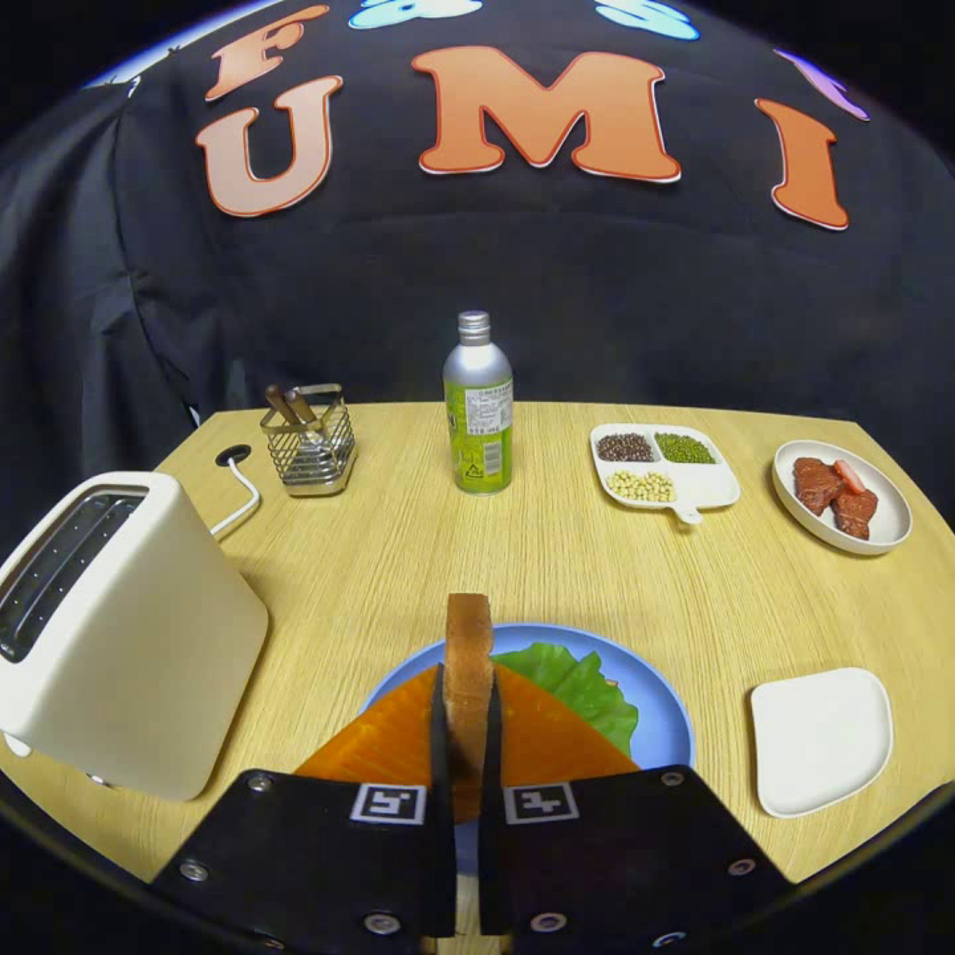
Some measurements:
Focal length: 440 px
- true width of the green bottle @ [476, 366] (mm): 61
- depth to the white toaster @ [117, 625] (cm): 15.3
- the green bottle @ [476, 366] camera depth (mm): 366
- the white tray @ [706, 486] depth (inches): 16.4
